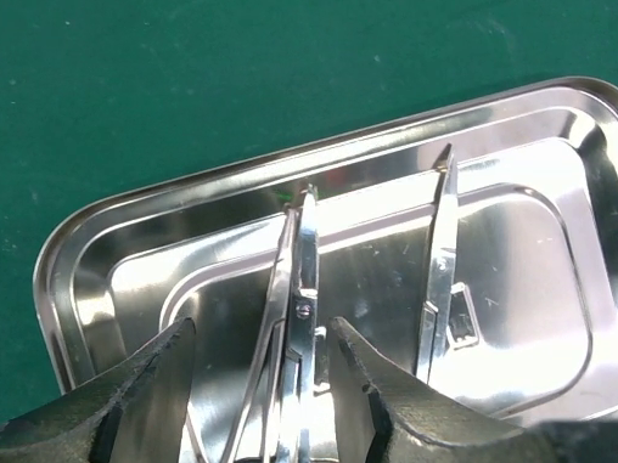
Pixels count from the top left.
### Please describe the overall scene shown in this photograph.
A shiny metal tray rests on a dark green surface and holds several slender silver instruments. Two dark gripper fingers extend into view from the bottom edge, positioned on either side of some of the instruments. Bright reflections appear across the polished metal.

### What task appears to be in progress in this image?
The gripper appears to be positioned to grasp or release a slender metal instrument in the tray.

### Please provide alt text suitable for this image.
Dark gripper fingers reach toward slender silver instruments in a shiny metal tray on a green surface.

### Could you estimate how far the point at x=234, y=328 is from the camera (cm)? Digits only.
18.3

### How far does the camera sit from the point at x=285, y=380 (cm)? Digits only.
18.4

